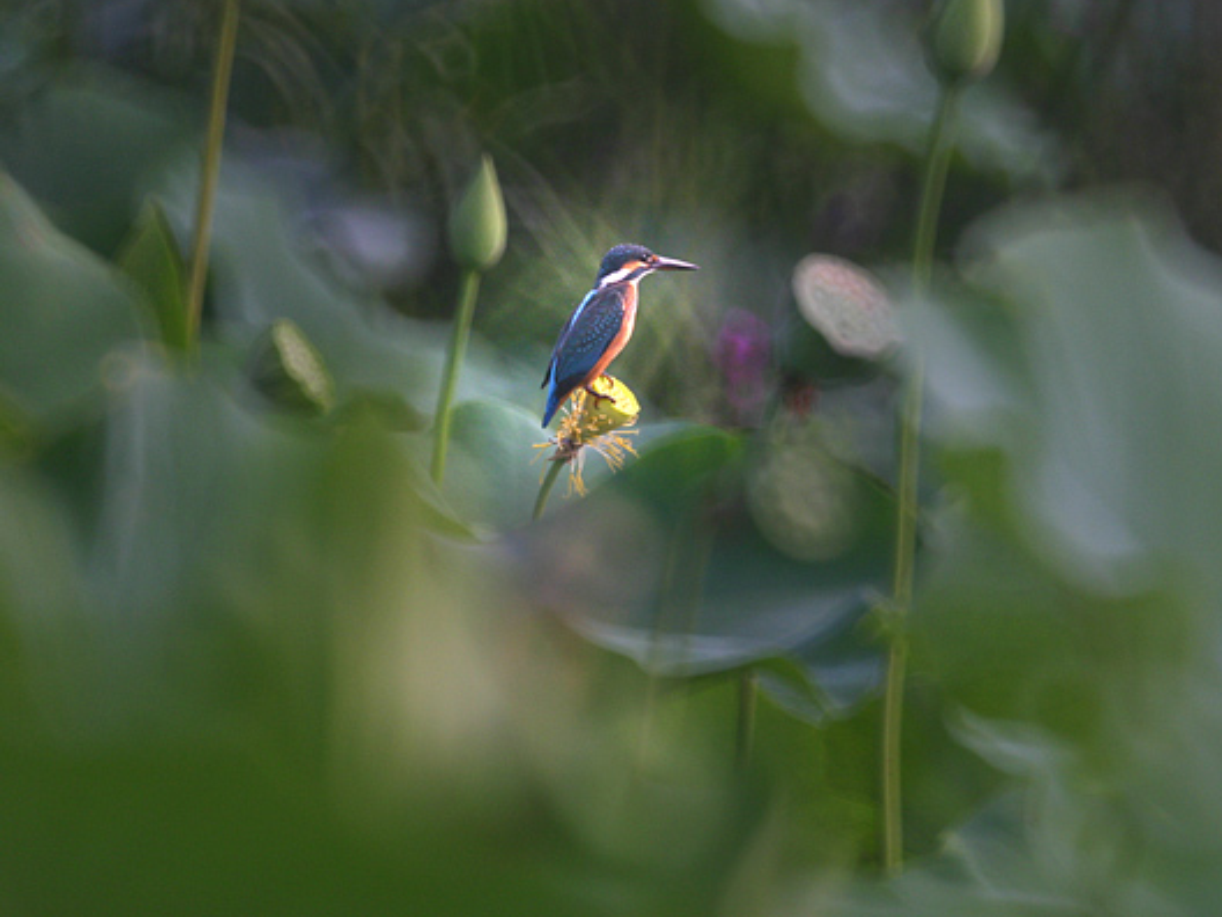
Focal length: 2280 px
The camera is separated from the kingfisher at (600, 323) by 1.42 metres.
